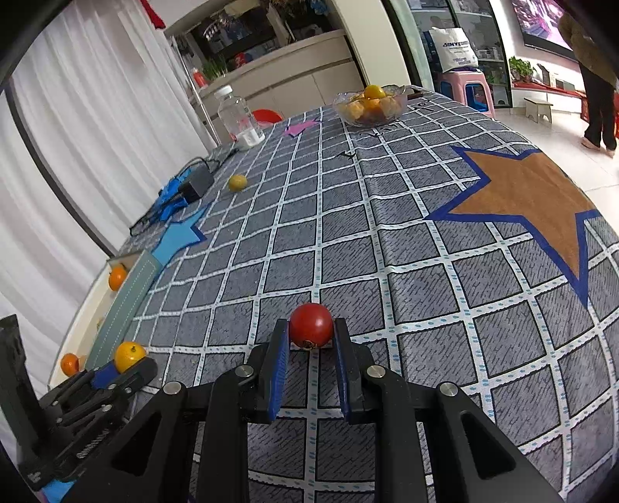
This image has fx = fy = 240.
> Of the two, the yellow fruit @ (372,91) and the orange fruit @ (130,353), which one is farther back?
the yellow fruit
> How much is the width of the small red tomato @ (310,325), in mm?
21 millimeters
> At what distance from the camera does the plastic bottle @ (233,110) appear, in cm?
41.8 centimeters
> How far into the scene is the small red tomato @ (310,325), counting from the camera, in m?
0.109 meters
